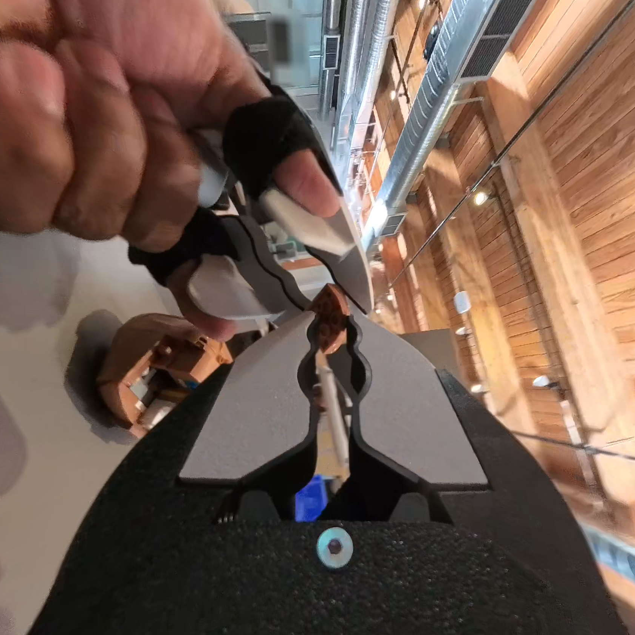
[request] Work out how far point [292, 404] is from the camera's viewpoint. (Unit: centimetres) Number only.
[reply] 8
[request] From the camera, how far is point [142, 293], in centimetres? Number only.
[reply] 24
[request] Between point [269, 286] and point [510, 449], what's closest to the camera?
[reply] point [510, 449]
[request] Who's closer to the camera, point [276, 211] or point [13, 239]?
[reply] point [276, 211]
[request] How far are point [510, 449] and point [6, 343] from each other, in centimetres? Number only.
[reply] 17
[request] Please tell me the depth of point [6, 343] as seen from the camera. (Unit: centimetres) Number only.
[reply] 12
[request] How far is point [276, 211] located from point [292, 404], in centimetres? Number only.
[reply] 7
